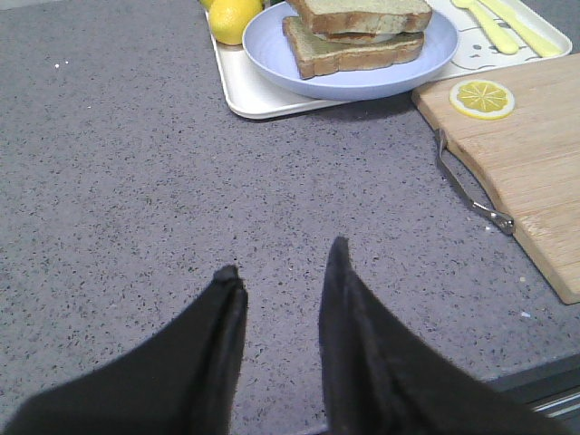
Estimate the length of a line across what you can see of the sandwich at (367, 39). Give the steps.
Real span: about 14.3 cm
Opposite edges: (287, 39), (423, 39)
Span in pixels = 423 - 287 = 136 px
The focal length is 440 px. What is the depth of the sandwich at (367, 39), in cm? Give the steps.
Depth = focal length * real span / span in pixels = 440 * 14.3 / 136 = 46.3 cm
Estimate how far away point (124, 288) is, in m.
0.32
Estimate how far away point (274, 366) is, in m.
0.28
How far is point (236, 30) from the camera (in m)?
0.51
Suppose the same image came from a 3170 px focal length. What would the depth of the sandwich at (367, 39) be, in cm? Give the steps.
Depth = focal length * real span / span in pixels = 3170 * 14.3 / 136 = 333.3 cm
